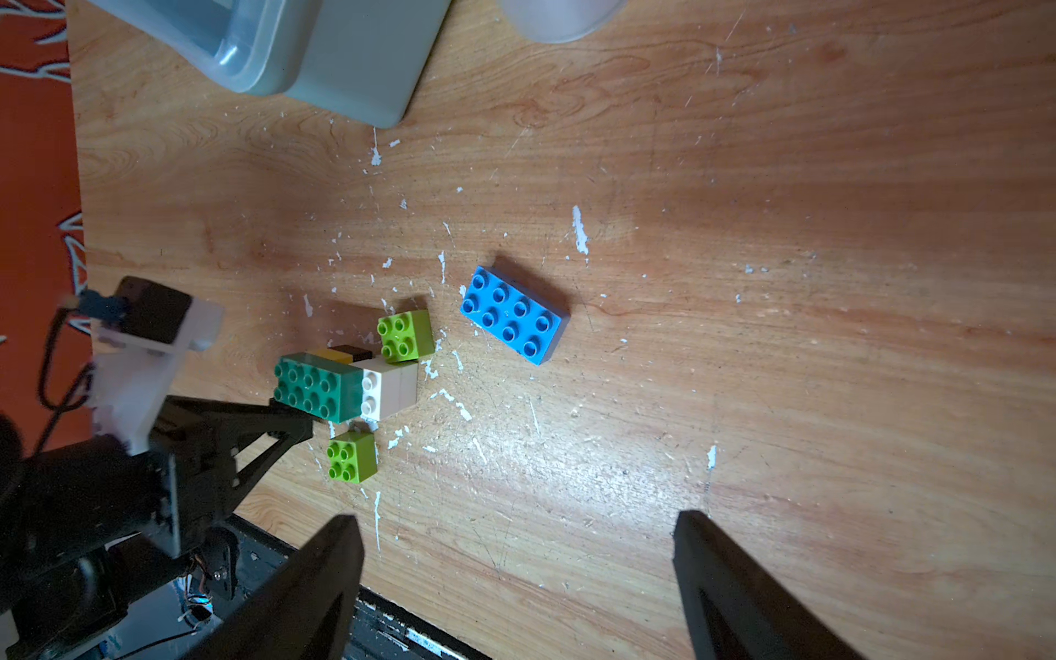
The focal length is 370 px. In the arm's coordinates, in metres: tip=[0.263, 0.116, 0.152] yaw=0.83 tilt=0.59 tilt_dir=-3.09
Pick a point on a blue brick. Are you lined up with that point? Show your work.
Blue brick: at (526, 324)
Where the gripper would land: (620, 399)
Error right in the image ≈ -0.053 m
Error up in the image ≈ 0.041 m
Image right, in the arm's axes = (cos(yaw), sin(yaw)) = (cos(0.83), sin(0.83)) = (0.675, 0.738)
Image up, in the arm's axes = (-sin(yaw), cos(yaw)) = (-0.738, 0.675)
Move = error right * image right + error up * image up = -0.053 * (0.675, 0.738) + 0.041 * (-0.738, 0.675) = (-0.066, -0.011) m
New position = tip + move = (0.263, 0.116) + (-0.066, -0.011) = (0.197, 0.105) m
Distance to move = sqrt((-0.066)^2 + (-0.011)^2) = 0.067 m
Lined up (within 0.02 m)? 0.067 >= 0.02, so no
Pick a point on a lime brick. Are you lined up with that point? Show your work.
Lime brick: at (350, 452)
Where the gripper would land: (620, 399)
Error right in the image ≈ -0.204 m
Error up in the image ≈ -0.058 m
Image right, in the arm's axes = (cos(yaw), sin(yaw)) = (cos(0.83), sin(0.83)) = (0.675, 0.738)
Image up, in the arm's axes = (-sin(yaw), cos(yaw)) = (-0.738, 0.675)
Move = error right * image right + error up * image up = -0.204 * (0.675, 0.738) + (-0.058) * (-0.738, 0.675) = (-0.095, -0.190) m
New position = tip + move = (0.263, 0.116) + (-0.095, -0.190) = (0.168, -0.074) m
Distance to move = sqrt((-0.095)^2 + (-0.190)^2) = 0.212 m
Lined up (within 0.02 m)? 0.212 >= 0.02, so no
